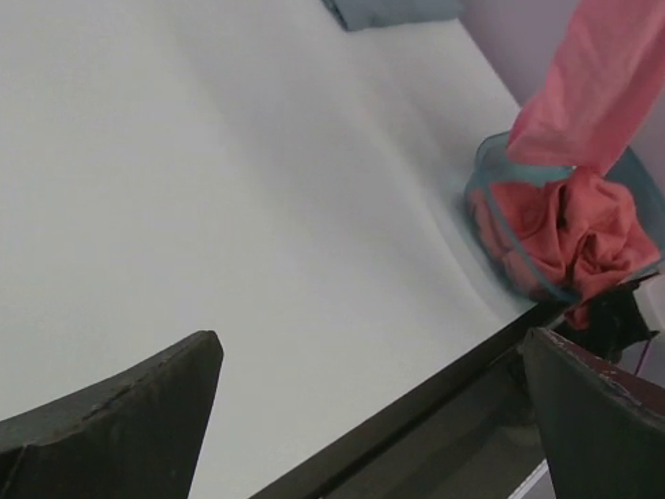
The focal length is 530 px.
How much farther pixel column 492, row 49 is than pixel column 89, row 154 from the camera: 40 centimeters.
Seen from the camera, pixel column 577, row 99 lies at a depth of 57 centimeters.
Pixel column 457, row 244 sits 68 centimeters from the camera.
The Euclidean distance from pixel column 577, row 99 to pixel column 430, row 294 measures 27 centimeters.
